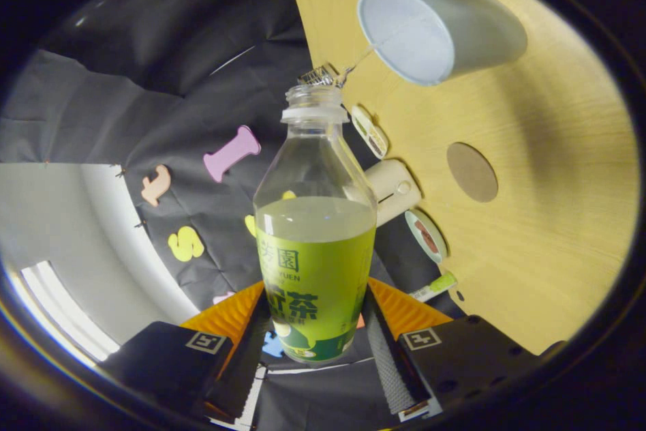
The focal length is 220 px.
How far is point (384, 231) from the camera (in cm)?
80.7
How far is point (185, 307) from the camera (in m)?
1.17
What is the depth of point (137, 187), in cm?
100.3
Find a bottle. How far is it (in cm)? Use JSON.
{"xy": [315, 204], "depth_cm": 8.7}
